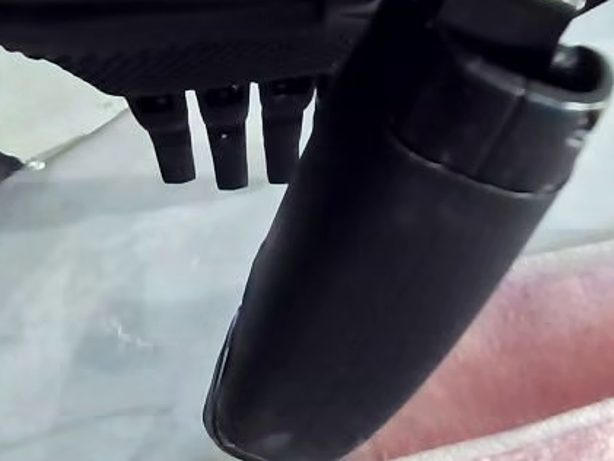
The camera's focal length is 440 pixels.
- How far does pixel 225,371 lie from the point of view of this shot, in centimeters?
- 8.3 cm or so.
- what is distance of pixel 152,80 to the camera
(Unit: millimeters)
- Depth: 72 mm.
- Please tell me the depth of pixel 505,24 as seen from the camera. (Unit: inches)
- 1.8 in, roughly.
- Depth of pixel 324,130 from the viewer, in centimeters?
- Somewhere near 6.0 cm.
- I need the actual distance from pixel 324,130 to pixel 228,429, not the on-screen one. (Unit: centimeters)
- They're about 5.8 cm apart.
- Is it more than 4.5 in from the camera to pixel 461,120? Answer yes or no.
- no
